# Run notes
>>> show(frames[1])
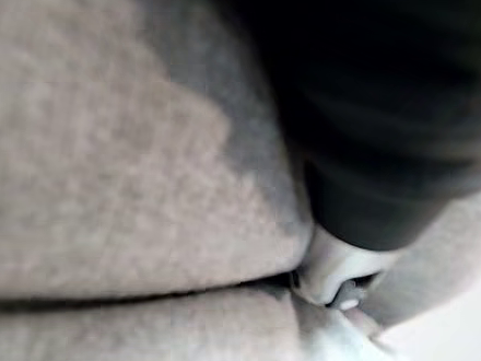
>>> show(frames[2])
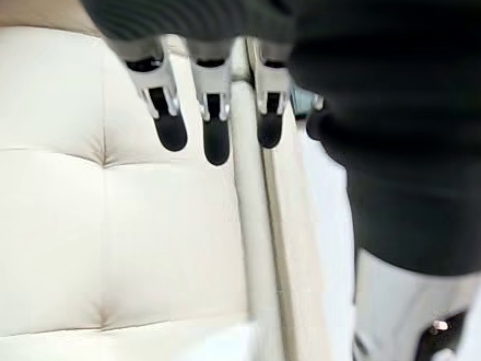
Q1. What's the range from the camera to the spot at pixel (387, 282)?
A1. About 2.7 in.

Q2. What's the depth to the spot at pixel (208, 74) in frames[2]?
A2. About 6.0 in.

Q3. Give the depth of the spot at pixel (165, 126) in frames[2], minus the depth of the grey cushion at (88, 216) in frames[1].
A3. 4.7 in.

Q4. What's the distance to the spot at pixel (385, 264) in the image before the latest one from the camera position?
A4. About 2.9 in.

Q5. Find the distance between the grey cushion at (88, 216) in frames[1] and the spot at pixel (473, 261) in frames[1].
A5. About 3.6 in.

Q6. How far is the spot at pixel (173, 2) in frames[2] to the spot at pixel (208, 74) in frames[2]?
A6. About 3.4 in.

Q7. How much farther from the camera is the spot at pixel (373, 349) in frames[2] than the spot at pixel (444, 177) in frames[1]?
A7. 0.9 in.

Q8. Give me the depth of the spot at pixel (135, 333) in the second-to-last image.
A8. About 2.4 in.

